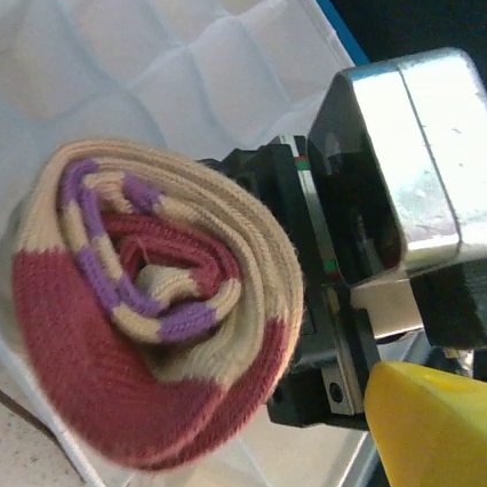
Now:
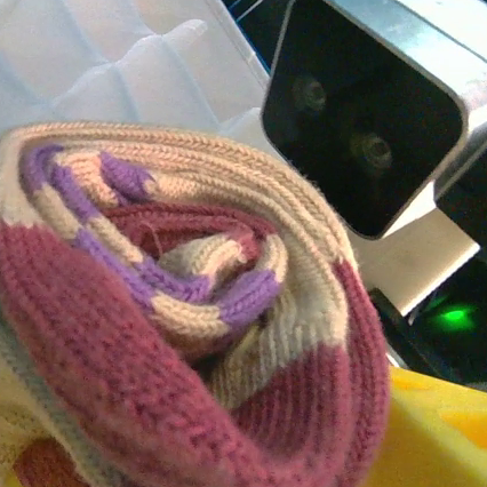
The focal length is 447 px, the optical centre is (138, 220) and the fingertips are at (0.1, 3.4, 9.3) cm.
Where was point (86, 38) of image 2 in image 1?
[162, 21]
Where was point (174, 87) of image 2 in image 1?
[246, 68]
